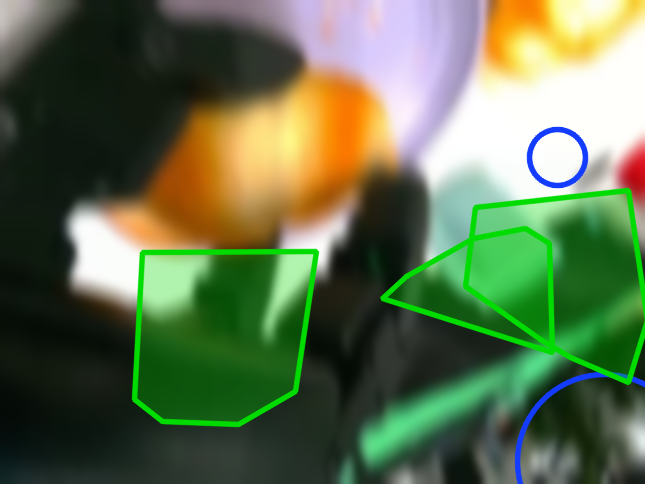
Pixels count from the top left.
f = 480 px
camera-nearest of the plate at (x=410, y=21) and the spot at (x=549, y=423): The plate at (x=410, y=21)
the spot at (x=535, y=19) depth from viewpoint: 0.24 metres
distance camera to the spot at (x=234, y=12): 0.20 metres
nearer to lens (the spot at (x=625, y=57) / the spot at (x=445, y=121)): The spot at (x=445, y=121)
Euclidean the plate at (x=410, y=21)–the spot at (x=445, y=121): 0.06 metres
